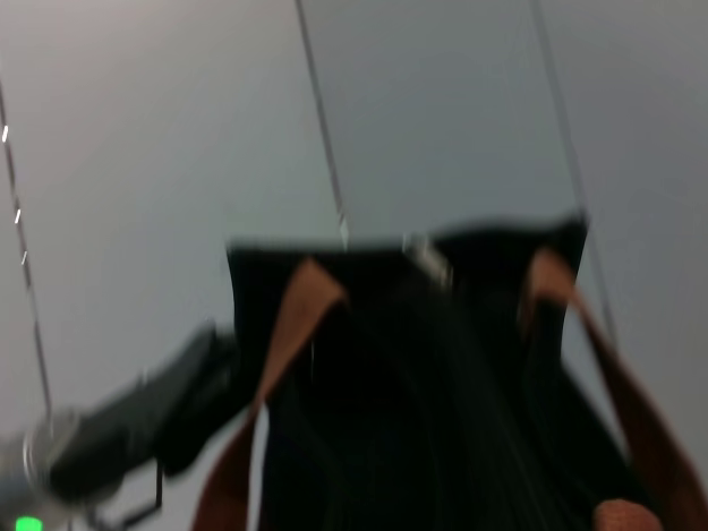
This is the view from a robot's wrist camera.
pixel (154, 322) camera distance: 78.7 centimeters
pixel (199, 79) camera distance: 83.1 centimeters
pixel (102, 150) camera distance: 77.7 centimeters
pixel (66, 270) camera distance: 74.8 centimeters
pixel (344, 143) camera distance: 85.1 centimeters
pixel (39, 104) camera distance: 75.2 centimeters
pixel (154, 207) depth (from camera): 79.8 centimeters
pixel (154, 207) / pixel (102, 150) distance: 8.3 centimeters
